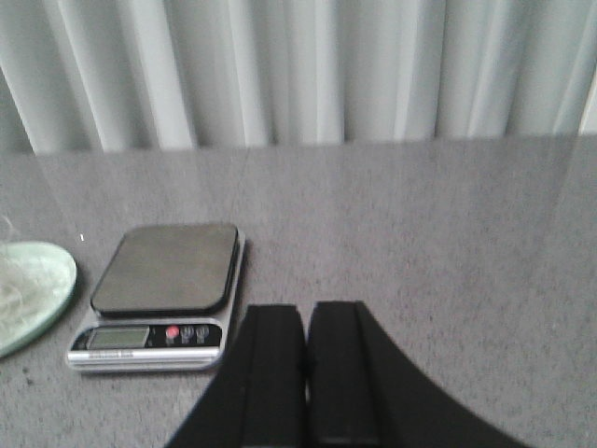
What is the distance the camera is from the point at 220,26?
73.2 centimetres

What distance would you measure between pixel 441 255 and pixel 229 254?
24.9 cm

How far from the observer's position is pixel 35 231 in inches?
24.95

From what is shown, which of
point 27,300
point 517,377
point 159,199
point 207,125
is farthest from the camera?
point 207,125

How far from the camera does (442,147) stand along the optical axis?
2.541 feet

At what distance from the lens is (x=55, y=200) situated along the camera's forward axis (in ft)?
2.30

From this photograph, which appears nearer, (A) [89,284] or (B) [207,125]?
(A) [89,284]

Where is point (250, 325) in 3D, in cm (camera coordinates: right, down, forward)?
(-1.0, 2.5, 10.5)

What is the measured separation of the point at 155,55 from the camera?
745 millimetres

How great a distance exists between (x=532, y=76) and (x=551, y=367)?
52.1 centimetres

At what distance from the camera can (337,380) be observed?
0.08 metres

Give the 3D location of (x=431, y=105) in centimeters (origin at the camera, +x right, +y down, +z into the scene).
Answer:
(23.1, -18.2, 78.5)

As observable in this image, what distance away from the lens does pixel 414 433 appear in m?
0.07

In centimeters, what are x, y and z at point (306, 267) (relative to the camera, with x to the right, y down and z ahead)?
(1.3, 6.4, 54.1)

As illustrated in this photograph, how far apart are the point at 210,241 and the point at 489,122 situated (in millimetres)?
541

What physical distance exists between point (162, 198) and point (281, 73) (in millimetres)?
286

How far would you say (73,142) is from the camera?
2.821ft

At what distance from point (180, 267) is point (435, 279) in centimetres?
28.1

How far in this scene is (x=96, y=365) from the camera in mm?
419

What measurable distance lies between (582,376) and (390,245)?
23.4 cm

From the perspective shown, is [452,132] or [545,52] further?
[452,132]

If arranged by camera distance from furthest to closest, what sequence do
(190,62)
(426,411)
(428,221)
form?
(190,62) > (428,221) > (426,411)

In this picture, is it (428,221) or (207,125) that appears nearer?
(428,221)
